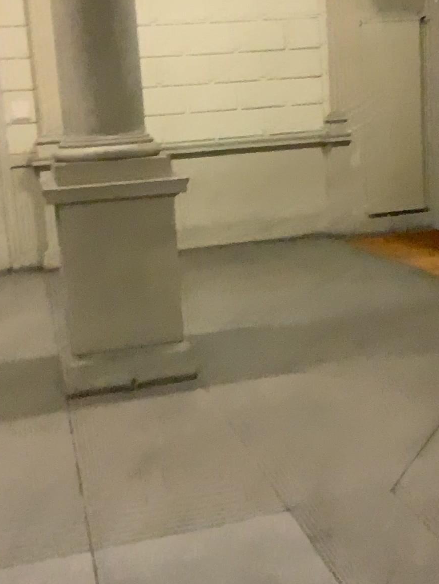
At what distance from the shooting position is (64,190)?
4.82 meters

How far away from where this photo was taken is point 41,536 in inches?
137

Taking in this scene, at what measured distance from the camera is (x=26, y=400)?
16.5 ft

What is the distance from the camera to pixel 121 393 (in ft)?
16.6

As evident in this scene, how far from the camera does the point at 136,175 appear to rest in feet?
16.2

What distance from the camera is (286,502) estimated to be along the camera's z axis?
3607 millimetres

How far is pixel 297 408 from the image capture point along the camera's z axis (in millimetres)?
4621

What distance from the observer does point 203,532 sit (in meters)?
3.42

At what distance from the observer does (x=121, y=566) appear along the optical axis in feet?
10.6
